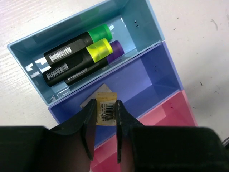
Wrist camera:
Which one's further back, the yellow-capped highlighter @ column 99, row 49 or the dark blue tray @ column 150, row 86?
That would be the dark blue tray.

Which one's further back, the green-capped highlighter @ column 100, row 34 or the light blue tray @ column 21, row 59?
That would be the green-capped highlighter.

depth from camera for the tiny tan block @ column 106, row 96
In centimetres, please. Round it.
It's 14 cm away.

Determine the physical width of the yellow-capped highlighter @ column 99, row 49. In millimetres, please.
That'd be about 25 mm.

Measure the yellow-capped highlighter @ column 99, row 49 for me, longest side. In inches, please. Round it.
I'd say 4 in.

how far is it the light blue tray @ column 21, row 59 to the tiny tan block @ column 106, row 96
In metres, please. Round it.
Around 0.10 m, point to point.

